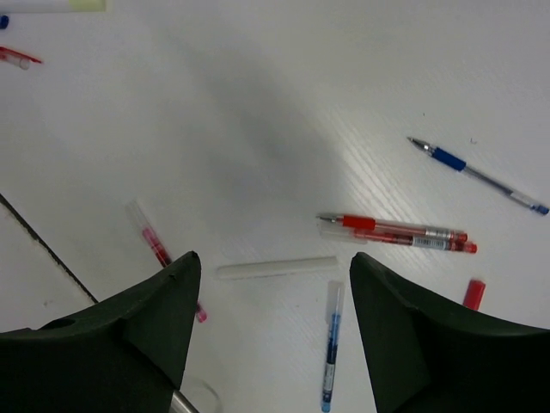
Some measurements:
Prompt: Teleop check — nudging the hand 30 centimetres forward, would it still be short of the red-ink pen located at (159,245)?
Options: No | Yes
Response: No

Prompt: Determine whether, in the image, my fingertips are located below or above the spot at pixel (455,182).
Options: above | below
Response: below

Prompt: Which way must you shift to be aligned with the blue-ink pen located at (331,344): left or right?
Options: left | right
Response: right

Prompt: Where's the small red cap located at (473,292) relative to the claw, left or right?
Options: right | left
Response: right

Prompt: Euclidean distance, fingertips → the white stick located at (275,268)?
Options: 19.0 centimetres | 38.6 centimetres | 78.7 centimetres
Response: 19.0 centimetres

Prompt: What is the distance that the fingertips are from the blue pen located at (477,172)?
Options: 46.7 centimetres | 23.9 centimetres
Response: 23.9 centimetres

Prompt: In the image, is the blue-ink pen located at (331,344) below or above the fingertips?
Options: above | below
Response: below

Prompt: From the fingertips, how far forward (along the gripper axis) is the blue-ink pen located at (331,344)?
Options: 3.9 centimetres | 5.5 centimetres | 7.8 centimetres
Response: 3.9 centimetres

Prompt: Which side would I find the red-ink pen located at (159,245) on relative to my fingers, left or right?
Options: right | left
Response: left

